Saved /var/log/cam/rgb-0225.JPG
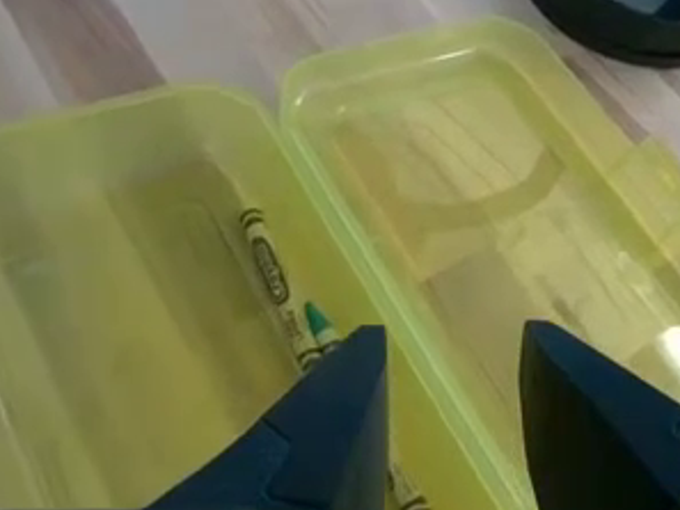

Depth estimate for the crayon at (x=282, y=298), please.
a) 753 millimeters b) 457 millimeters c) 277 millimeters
c
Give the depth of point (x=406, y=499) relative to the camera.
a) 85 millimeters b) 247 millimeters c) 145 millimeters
b
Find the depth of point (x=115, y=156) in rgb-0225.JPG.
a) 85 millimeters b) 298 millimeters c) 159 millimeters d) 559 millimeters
b
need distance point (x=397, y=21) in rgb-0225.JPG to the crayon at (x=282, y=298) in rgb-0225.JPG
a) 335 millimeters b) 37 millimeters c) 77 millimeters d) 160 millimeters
d
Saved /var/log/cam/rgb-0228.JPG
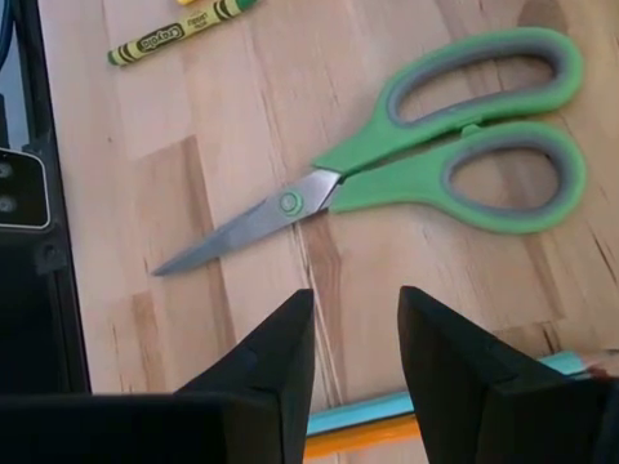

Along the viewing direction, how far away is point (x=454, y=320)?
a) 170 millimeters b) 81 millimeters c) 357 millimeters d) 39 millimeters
b
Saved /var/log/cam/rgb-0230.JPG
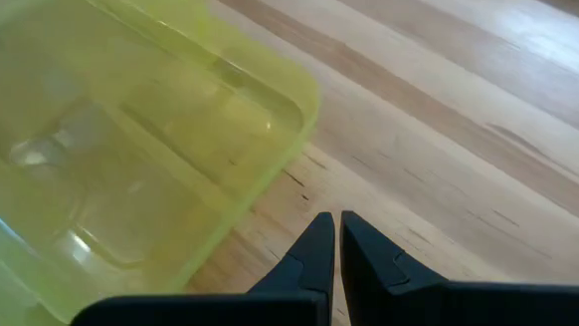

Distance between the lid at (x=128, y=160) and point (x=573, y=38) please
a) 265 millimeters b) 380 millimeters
a
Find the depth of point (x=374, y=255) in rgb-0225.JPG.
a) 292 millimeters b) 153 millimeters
a
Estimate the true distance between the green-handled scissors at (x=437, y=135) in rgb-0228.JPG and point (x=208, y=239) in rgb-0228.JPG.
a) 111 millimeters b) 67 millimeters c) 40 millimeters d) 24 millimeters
a
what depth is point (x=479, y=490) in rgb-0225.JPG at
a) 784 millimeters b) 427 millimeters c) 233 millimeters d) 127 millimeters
c
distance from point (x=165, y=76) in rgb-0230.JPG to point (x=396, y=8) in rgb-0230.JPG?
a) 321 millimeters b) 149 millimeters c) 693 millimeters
b
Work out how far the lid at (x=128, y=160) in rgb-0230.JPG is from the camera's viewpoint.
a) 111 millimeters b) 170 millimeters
b
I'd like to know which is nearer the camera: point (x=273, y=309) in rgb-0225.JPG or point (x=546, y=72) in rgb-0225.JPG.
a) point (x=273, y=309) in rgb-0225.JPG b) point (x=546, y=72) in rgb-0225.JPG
a
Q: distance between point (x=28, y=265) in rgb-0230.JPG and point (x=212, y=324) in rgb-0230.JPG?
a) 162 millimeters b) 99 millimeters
a
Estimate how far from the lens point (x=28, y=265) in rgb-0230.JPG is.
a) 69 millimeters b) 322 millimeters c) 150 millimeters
c
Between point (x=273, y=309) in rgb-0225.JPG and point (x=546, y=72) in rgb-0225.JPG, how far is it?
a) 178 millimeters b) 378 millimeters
a
